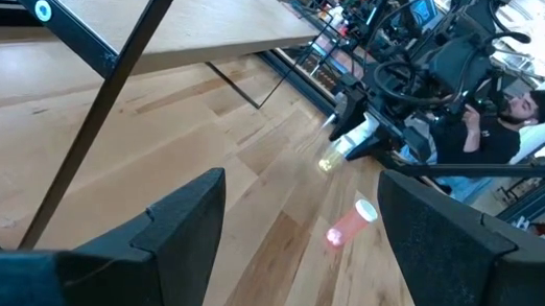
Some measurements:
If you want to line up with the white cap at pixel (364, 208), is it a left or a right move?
Right.
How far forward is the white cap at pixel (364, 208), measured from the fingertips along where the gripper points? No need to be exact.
22 cm.
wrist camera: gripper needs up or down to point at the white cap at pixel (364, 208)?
Down.
